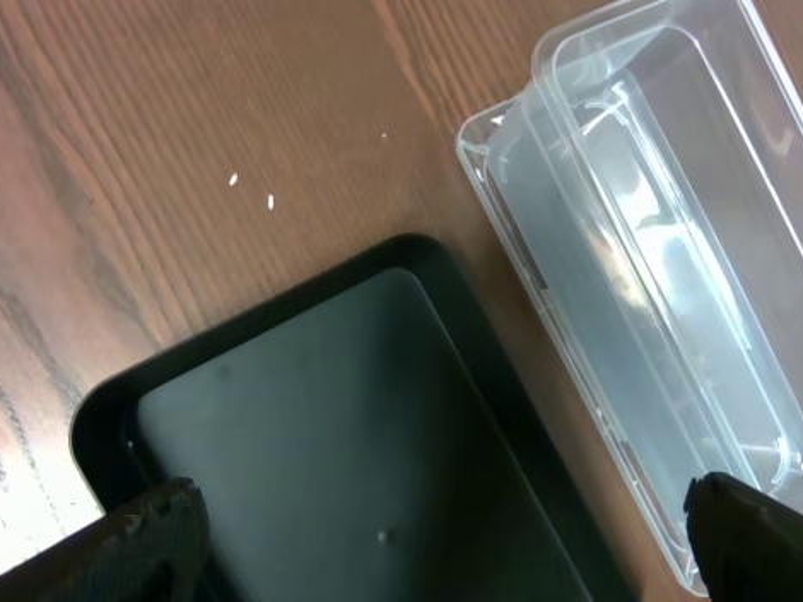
Q1. Which way, and how far, should the hand shift sideways to be centered on the matte black tray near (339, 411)? [millimeters]
A1. 54 millimeters to the left

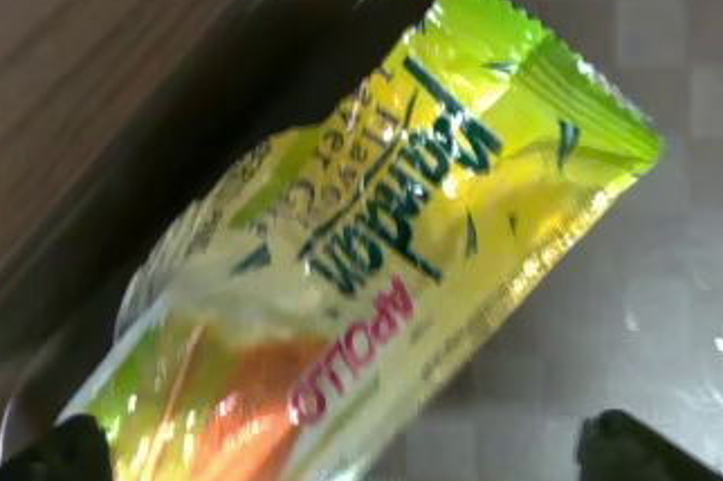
Q2. Which way, and how far, should the hand shift sideways to be centered on the yellow-green wrapper? [millimeters]
A2. 8 millimeters to the right

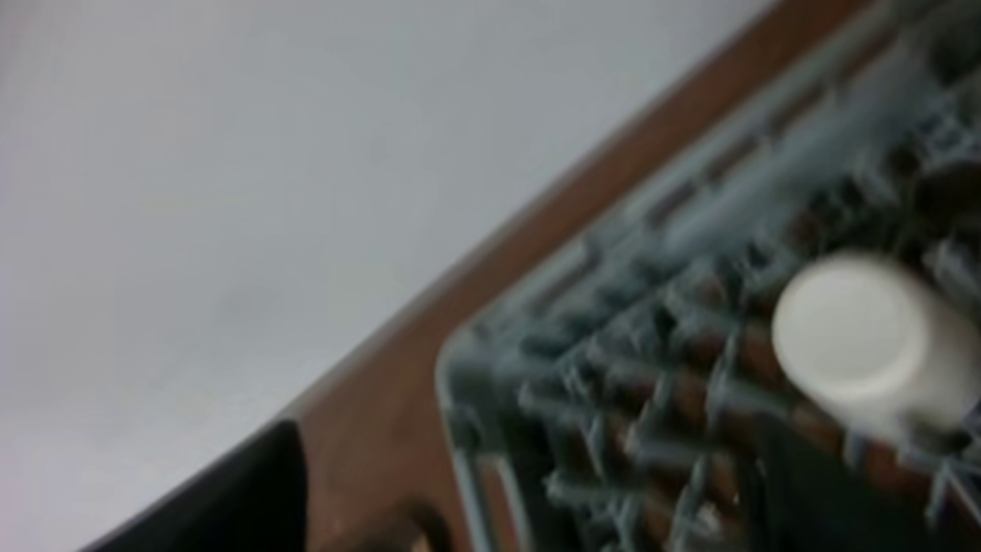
Q3. Which way, and how far, should the hand shift sideways to be centered on the white cup near (881, 349)? [millimeters]
A3. 138 millimeters to the right

